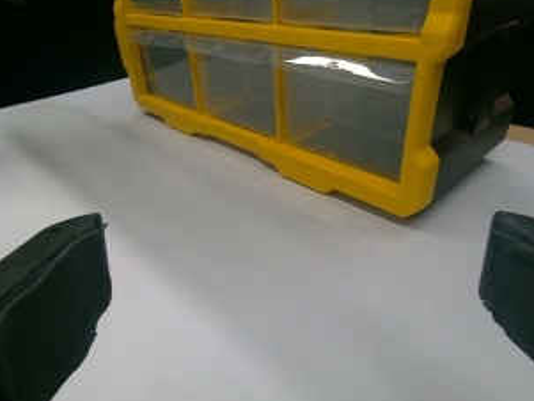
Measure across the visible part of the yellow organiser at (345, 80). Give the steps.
Real span ≈ 39.6 cm
Edge pixels: (137, 102), (510, 102)
Apparent span = 510 - 137 = 373 px
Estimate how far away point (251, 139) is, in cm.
35.6
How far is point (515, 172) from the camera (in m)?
0.324
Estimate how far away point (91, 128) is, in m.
0.463
